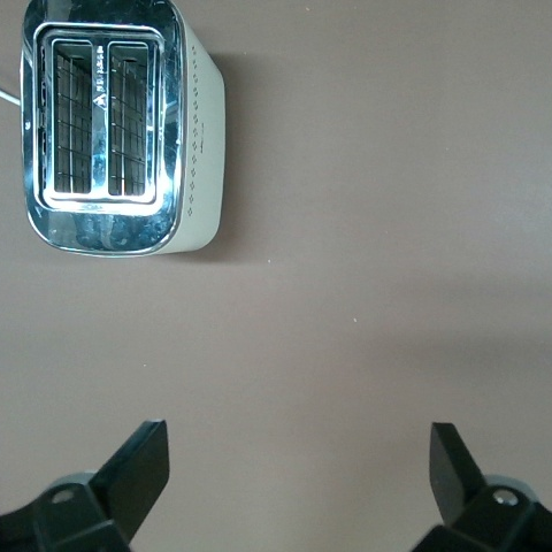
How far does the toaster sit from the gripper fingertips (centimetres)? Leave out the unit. 41.5
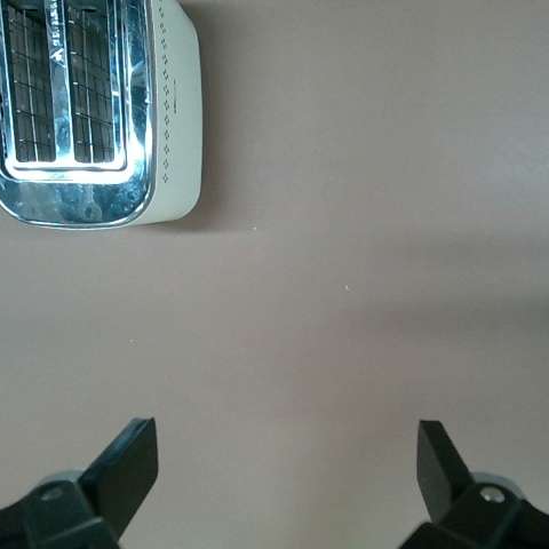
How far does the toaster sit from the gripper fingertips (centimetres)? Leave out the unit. 39.1
